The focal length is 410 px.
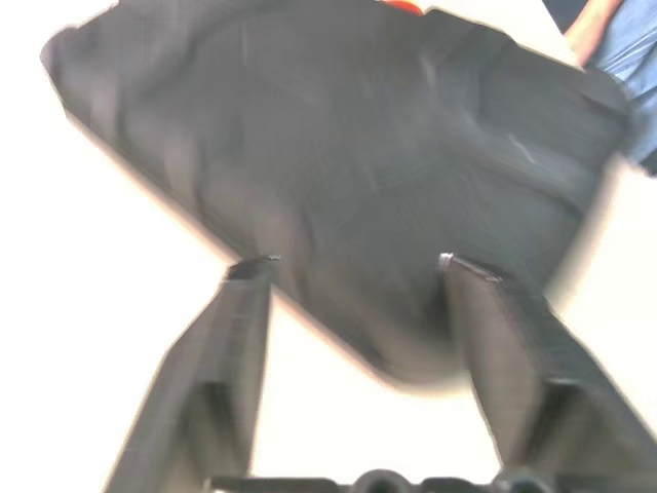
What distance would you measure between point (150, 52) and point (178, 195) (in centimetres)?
7.4

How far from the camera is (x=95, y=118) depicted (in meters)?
0.180

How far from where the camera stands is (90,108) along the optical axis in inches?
7.13

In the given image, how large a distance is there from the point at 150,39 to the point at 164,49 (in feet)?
0.036

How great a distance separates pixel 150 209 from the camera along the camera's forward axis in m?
0.173

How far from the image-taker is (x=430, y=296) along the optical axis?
0.112 m

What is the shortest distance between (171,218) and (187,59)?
0.075 m

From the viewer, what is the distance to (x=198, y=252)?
0.520ft

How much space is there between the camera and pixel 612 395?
71 mm

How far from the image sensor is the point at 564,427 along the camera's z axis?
0.076 meters

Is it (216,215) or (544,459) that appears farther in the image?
(216,215)

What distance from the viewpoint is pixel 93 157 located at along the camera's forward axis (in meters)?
0.191

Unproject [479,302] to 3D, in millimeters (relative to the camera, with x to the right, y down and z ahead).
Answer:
(30, 11, 80)

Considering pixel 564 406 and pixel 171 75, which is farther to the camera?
pixel 171 75

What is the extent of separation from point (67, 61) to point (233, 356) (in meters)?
0.191

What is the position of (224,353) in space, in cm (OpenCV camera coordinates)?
(-1.7, 1.8, 6.8)

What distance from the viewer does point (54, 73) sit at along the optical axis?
18.7cm

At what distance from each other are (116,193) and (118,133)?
0.026 meters

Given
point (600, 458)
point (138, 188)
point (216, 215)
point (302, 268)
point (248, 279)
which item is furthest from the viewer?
point (138, 188)

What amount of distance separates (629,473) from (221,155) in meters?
0.151

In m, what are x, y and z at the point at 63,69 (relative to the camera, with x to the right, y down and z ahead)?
(-0.123, -0.083, 0.185)

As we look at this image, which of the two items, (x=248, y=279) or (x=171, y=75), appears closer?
(x=248, y=279)

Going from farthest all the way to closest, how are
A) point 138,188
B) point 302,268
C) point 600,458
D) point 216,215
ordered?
point 138,188, point 216,215, point 302,268, point 600,458
